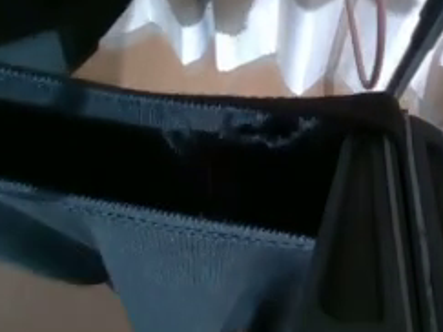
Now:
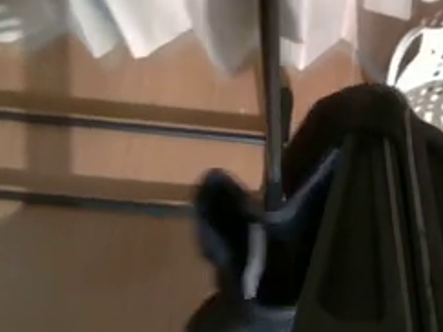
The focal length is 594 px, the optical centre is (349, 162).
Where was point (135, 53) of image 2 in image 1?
[220, 66]
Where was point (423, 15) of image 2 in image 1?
out of view
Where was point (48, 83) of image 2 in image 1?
[135, 80]
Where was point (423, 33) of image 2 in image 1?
out of view
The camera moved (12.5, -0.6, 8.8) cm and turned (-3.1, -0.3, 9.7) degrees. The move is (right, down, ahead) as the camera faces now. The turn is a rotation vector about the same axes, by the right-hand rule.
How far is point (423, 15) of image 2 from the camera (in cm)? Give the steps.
Same point in image 1: out of view, so can't triangulate
Depth by eye ≈ 106.1 cm
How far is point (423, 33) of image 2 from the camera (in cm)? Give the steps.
Same point in image 1: out of view, so can't triangulate
Depth by eye ≈ 95.6 cm
